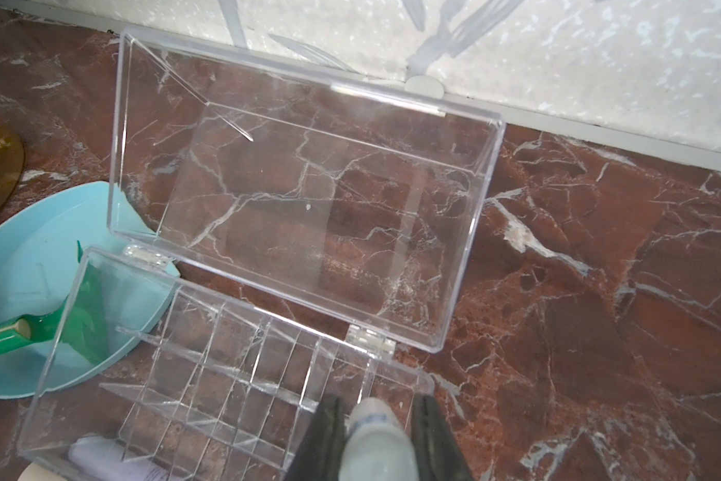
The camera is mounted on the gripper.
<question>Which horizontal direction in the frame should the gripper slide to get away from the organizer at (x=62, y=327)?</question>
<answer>right</answer>
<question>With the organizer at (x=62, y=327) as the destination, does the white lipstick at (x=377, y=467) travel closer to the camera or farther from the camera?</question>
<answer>farther</answer>
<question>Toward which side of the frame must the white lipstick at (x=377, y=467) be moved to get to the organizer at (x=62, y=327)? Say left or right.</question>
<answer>left</answer>
